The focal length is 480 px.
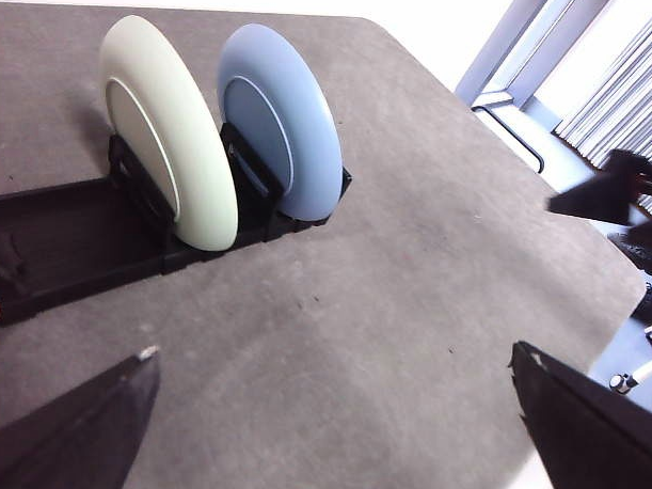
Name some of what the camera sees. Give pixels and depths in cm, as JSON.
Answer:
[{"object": "green plate", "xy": [170, 130], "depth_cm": 33.4}, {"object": "blue plate", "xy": [281, 119], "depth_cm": 41.3}, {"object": "rack", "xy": [62, 237], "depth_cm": 43.3}]

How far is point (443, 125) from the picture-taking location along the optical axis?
2.962 ft

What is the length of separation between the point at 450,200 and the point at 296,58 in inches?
16.47

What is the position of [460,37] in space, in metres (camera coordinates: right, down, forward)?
(0.402, -0.618, 1.445)

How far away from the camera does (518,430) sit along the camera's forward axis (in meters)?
0.51

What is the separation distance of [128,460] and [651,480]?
102 mm

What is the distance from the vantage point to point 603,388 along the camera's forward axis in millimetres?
94

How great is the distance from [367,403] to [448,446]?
8.9 centimetres

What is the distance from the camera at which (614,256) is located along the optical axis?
2.783 feet

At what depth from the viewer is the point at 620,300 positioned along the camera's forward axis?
763mm

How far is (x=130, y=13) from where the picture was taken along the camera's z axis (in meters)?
0.71

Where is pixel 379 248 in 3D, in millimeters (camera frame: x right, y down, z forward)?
(67, 5, 607)

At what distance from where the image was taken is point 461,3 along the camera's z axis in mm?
1295

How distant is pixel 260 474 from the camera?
0.38 m

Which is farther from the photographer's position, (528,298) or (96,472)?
(528,298)

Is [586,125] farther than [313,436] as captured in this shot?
Yes

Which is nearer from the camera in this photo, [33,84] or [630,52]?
[33,84]

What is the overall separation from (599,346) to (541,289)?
0.10 m
